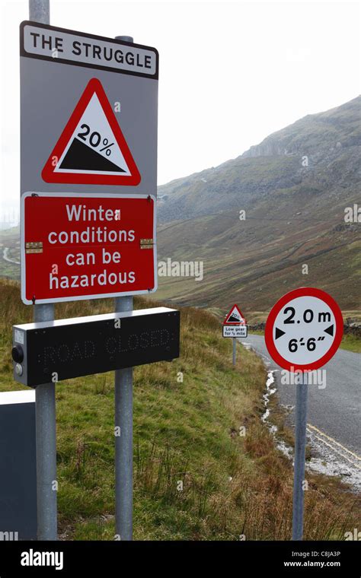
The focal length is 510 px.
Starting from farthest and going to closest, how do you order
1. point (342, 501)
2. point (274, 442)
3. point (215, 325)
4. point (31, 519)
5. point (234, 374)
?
point (215, 325), point (234, 374), point (274, 442), point (342, 501), point (31, 519)

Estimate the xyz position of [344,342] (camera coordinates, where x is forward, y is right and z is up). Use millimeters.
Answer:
(29156, 9295, -3041)

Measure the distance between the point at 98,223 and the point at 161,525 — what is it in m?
3.59

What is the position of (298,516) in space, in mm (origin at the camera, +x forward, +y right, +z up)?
(4203, 961, -1862)

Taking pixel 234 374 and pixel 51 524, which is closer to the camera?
pixel 51 524

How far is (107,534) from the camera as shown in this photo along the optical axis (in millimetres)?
4844

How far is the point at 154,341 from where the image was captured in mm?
3449

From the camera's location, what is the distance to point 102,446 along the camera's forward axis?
661 cm

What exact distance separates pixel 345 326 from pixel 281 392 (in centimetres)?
1885

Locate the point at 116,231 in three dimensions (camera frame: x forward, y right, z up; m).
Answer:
(3.32, -0.41, 0.37)

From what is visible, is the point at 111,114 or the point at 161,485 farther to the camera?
the point at 161,485

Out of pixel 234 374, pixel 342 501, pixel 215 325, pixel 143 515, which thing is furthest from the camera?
pixel 215 325

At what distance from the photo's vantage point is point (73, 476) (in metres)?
5.78

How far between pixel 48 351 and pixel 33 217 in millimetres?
778

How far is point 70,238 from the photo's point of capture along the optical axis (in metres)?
3.10

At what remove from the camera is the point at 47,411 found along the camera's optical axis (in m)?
2.99

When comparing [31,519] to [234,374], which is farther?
[234,374]

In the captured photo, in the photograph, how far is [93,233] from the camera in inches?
126

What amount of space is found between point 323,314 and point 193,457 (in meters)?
3.96

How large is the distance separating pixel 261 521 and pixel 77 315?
8093 mm

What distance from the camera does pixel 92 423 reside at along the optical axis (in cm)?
727

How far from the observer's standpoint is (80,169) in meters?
3.14

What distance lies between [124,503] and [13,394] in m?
1.53
